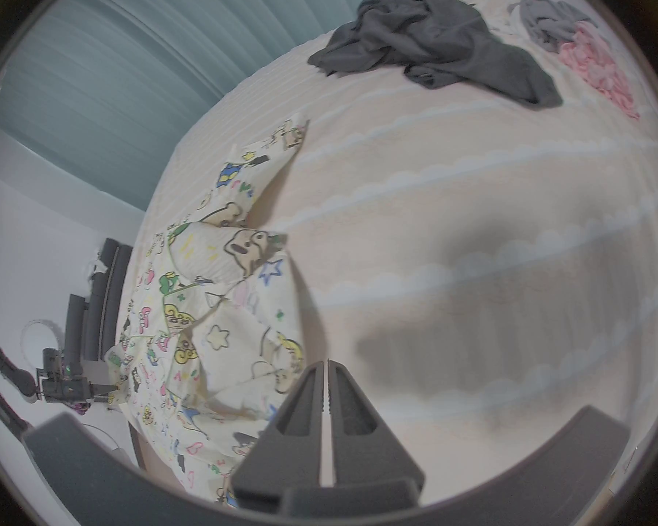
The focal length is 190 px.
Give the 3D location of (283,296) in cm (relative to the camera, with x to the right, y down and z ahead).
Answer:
(-3.3, 2.5, 13.4)

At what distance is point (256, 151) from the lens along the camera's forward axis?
243 millimetres

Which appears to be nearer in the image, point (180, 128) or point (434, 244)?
point (434, 244)

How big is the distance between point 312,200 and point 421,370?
0.525ft

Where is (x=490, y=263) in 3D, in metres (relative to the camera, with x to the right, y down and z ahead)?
(0.101, 0.000, 0.097)

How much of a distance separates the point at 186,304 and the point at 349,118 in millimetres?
278

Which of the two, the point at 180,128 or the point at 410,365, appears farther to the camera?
the point at 180,128

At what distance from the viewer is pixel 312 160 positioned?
0.631 feet

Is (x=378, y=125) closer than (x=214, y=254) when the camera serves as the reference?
No

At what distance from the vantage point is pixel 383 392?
100 mm

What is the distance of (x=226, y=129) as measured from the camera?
0.410 metres

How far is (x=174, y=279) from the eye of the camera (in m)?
0.238

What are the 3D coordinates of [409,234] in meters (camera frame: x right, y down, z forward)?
(0.056, -0.020, 0.125)

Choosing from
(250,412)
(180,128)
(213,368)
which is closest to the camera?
(250,412)

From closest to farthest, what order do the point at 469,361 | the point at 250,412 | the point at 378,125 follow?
the point at 469,361 → the point at 250,412 → the point at 378,125

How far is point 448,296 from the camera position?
0.338 ft

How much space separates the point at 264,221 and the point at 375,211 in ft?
0.384

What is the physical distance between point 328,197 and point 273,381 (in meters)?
0.156

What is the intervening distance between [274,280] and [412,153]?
159mm

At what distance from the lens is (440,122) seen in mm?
138

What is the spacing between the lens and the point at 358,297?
0.418ft

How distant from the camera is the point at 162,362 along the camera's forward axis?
202 millimetres

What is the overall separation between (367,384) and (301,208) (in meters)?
0.155
